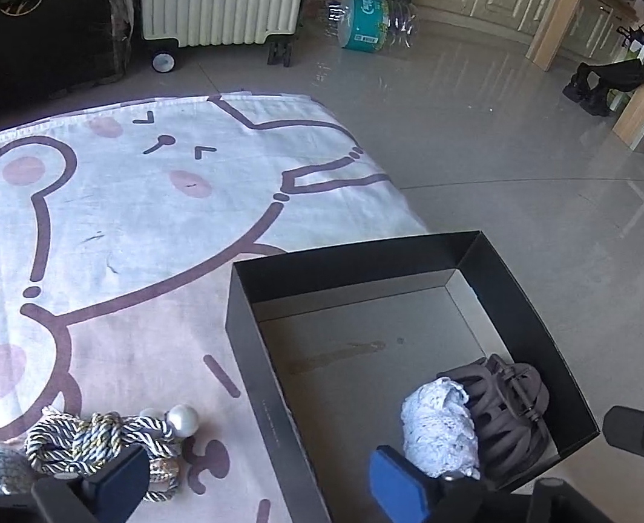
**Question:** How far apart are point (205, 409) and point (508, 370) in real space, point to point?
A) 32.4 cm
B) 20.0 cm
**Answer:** B) 20.0 cm

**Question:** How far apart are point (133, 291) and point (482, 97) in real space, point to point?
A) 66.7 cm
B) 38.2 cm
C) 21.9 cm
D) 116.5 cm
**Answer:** D) 116.5 cm

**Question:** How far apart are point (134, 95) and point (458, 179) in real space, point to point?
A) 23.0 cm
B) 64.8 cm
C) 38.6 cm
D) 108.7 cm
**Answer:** B) 64.8 cm

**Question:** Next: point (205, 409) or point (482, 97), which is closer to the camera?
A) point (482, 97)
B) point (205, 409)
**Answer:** B) point (205, 409)

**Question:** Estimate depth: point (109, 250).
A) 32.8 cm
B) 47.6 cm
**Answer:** A) 32.8 cm

